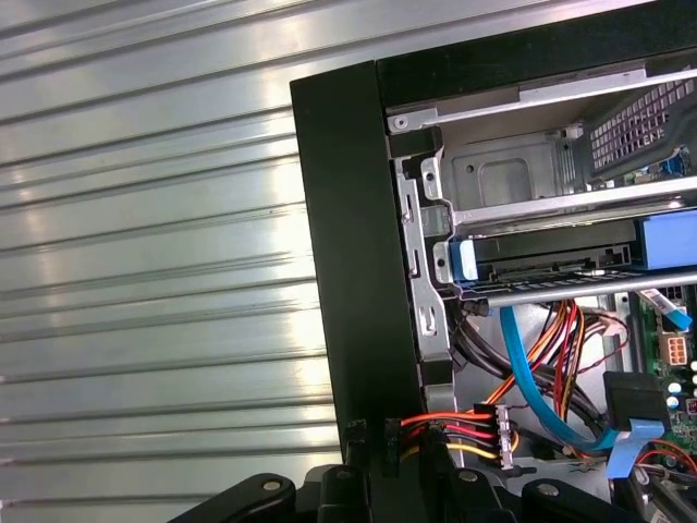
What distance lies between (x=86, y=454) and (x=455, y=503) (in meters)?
0.42

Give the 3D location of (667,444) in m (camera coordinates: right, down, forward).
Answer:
(0.212, 0.118, 0.284)

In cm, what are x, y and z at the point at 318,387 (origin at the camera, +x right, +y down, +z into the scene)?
(-2.5, 9.9, 35.4)

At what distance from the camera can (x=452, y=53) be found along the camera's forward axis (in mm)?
160

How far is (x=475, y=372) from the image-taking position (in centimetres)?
32.7

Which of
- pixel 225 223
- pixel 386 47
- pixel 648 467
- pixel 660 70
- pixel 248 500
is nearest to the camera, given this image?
pixel 248 500

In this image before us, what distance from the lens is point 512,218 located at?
0.18 m

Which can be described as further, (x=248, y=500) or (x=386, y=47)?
(x=386, y=47)

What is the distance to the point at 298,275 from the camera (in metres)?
0.35

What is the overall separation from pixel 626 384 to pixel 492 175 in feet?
0.74

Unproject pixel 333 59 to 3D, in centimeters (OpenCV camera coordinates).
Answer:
(-1.2, -16.5, 34.2)

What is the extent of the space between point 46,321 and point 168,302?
0.12 meters

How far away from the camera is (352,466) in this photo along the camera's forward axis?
0.381ft

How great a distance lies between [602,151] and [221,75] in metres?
0.29

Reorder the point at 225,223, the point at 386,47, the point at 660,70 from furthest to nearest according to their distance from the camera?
the point at 225,223 → the point at 386,47 → the point at 660,70

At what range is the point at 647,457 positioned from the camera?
0.968 feet

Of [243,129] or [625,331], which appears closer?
[625,331]

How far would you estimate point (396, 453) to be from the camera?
157 mm

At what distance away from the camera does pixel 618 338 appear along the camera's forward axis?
0.31m

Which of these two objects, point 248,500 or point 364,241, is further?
point 364,241

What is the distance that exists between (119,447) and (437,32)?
0.44 metres

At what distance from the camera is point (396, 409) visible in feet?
0.56

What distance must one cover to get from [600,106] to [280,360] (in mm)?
292
